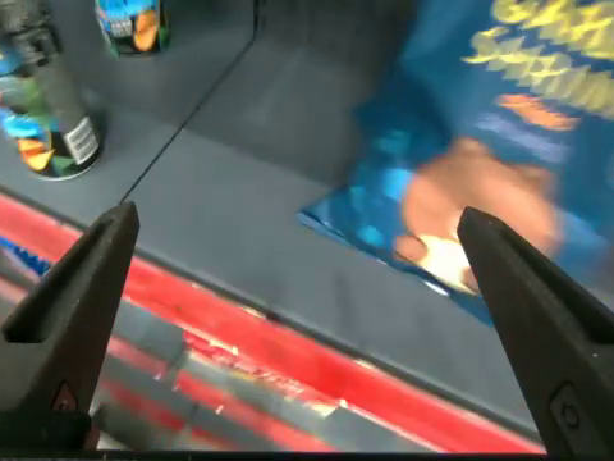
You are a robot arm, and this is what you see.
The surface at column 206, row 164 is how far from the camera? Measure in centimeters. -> 33.1 centimeters
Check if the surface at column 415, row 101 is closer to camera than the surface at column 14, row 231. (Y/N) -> Y
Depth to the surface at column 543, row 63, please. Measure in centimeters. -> 19.9 centimeters
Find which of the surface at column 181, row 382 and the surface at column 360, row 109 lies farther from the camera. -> the surface at column 181, row 382
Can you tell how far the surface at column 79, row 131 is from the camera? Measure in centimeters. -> 28.6 centimeters
